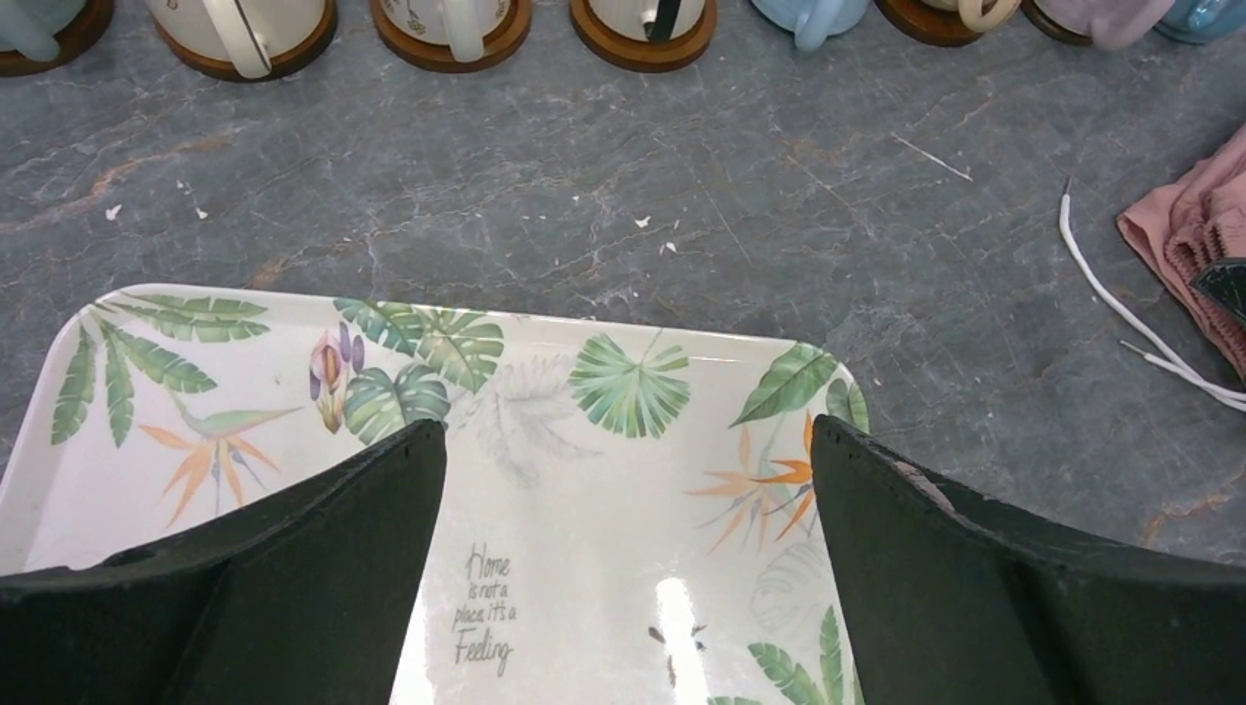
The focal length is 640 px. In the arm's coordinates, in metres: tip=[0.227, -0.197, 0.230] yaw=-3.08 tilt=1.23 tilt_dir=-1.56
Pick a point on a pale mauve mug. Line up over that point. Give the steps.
Pale mauve mug: pixel (240, 33)
Spot straight below the gripper: (568, 519)
Gap right in the picture ≈ -0.180 m
Gap up in the picture ≈ 0.232 m
Picture right, in the arm's axes = (cos(yaw), sin(yaw)) = (cos(-3.08), sin(-3.08)) = (-0.998, -0.062)
Picture up, in the arm's axes = (-sin(yaw), cos(yaw)) = (0.062, -0.998)
Move = gap right * picture right + gap up * picture up = -0.180 * (-0.998, -0.062) + 0.232 * (0.062, -0.998) = (0.194, -0.220) m
Goal = tip + move = (0.227, -0.197) + (0.194, -0.220) = (0.421, -0.417) m
Distance to move = sqrt(0.194^2 + (-0.220)^2) = 0.293 m
Lined up before moving (within 0.02 m)? 0.293 >= 0.02, so no
